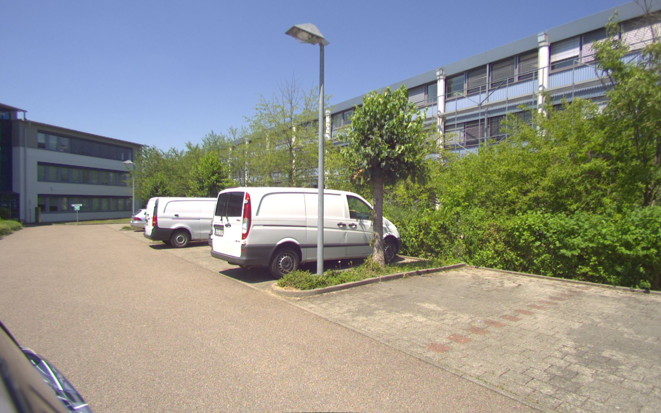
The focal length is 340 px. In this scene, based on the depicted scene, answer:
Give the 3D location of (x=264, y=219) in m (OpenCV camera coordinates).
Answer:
(-1.18, 0.28, 6.68)

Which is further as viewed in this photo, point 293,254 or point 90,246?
point 90,246

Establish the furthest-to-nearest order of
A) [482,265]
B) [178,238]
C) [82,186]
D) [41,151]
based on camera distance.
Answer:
[82,186] → [41,151] → [178,238] → [482,265]

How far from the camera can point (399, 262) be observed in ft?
30.5

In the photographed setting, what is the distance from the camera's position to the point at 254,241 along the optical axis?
651cm

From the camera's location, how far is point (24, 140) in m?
33.5

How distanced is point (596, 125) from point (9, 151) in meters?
45.1

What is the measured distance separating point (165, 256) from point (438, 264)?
815 cm

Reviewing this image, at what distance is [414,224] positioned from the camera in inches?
393

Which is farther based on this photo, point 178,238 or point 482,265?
point 178,238

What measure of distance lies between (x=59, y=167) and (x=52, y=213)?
4.80m

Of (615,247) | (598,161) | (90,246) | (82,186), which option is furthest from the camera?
(82,186)

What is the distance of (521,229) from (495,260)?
36.2 inches

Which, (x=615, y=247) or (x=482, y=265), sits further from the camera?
(x=482, y=265)

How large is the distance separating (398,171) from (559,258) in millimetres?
3845

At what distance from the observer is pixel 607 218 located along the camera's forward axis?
6.40m

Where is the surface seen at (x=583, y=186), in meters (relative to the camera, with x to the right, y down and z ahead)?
(5.39, -0.38, 7.18)

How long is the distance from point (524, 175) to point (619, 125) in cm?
211

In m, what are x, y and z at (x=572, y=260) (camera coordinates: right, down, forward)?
(4.98, 1.08, 6.93)

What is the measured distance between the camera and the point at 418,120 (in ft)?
21.7

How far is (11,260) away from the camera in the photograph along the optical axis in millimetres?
10372

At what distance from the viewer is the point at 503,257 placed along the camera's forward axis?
819 cm

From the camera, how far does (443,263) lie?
8.01 meters
